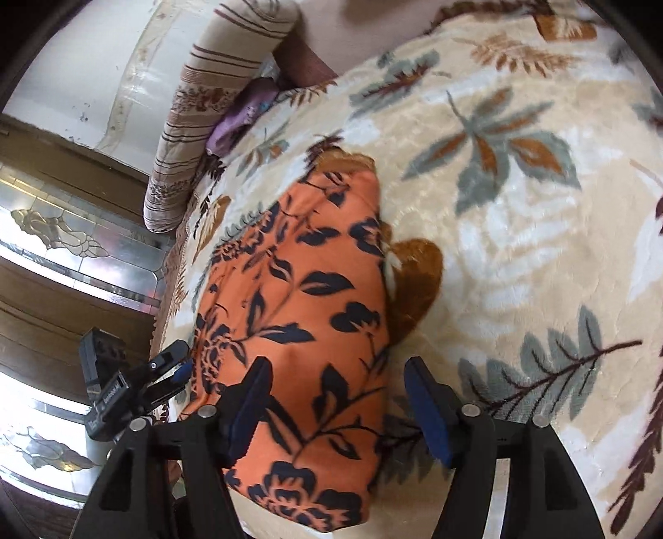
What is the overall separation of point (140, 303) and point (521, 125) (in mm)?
1171

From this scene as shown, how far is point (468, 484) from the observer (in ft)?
0.144

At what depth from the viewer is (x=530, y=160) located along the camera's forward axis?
0.426 ft

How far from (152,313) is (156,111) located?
82.7cm

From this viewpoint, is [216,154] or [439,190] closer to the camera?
[439,190]

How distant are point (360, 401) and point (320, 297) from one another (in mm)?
66

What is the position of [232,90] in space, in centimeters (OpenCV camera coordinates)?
(-19.4, -37.4, 33.5)

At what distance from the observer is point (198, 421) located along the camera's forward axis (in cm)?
6.7

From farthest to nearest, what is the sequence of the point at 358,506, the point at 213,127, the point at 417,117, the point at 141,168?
1. the point at 141,168
2. the point at 213,127
3. the point at 417,117
4. the point at 358,506

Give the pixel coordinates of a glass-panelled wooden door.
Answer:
(61,248)

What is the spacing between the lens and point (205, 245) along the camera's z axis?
45.0 centimetres

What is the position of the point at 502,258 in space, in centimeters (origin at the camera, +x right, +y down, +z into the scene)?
(10.3, -2.0, 13.3)

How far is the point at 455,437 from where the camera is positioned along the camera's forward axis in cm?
6.4

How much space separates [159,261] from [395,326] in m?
1.090

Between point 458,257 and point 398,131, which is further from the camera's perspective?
point 398,131

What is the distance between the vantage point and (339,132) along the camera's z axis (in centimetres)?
27.9

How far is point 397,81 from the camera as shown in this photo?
0.248m

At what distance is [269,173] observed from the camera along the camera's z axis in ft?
1.169
